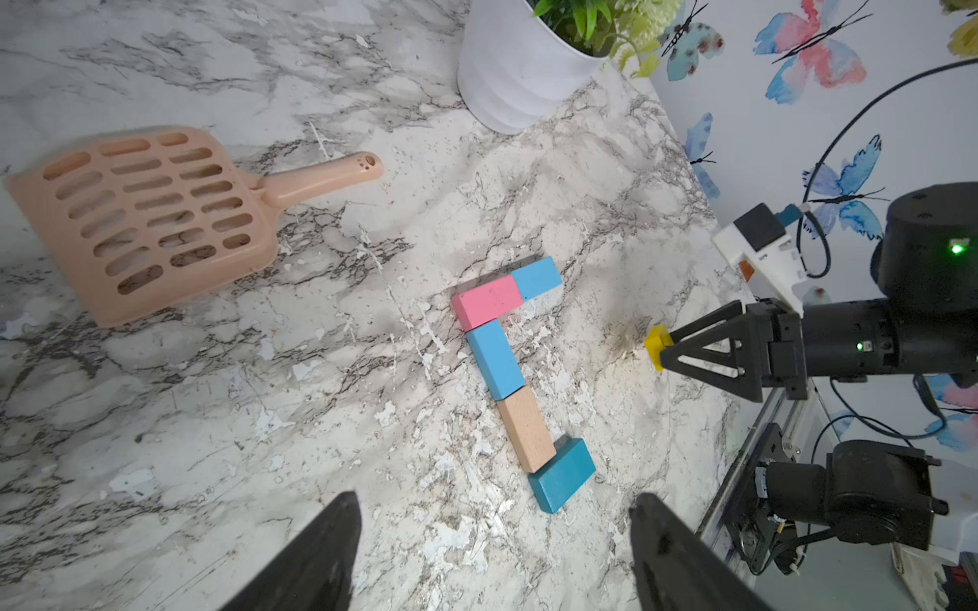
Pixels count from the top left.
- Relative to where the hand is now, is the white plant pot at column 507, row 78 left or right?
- Right
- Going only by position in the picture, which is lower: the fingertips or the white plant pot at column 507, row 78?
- The fingertips
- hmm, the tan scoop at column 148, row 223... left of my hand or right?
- Left
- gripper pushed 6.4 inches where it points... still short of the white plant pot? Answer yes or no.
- Yes
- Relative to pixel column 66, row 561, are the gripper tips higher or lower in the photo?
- Higher
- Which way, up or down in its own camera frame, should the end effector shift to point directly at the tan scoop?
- Up
